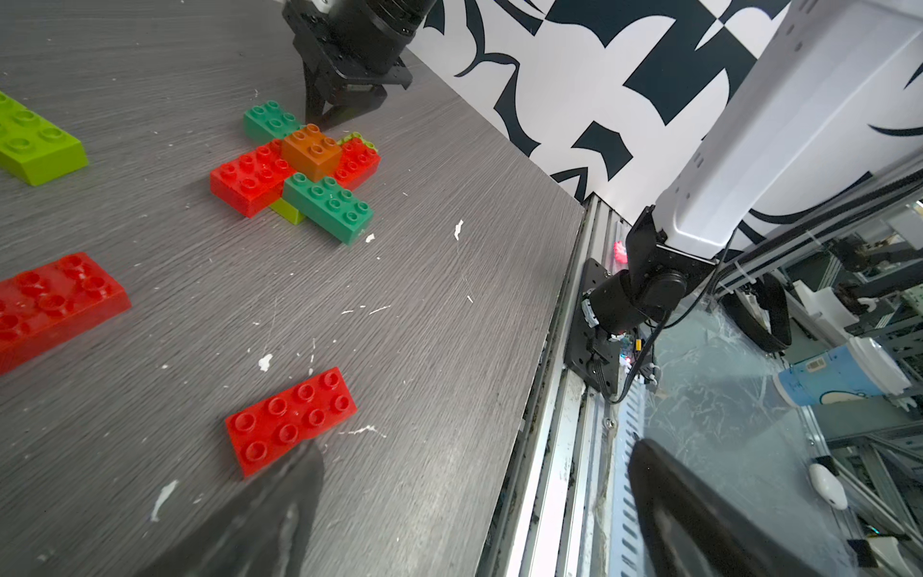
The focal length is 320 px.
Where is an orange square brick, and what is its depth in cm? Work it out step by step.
Position in the image: (311, 150)
Edge pixels: (297, 171), (325, 135)
Apparent span = √((325 - 297)² + (171 - 135)²) = 46 px
Actual span ≈ 3.9 cm
Distance from the camera = focal length × actual span / apparent span = 320 × 3.9 / 46 = 27.1 cm
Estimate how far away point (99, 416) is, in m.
0.164
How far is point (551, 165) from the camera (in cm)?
67.0
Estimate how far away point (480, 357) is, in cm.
31.2
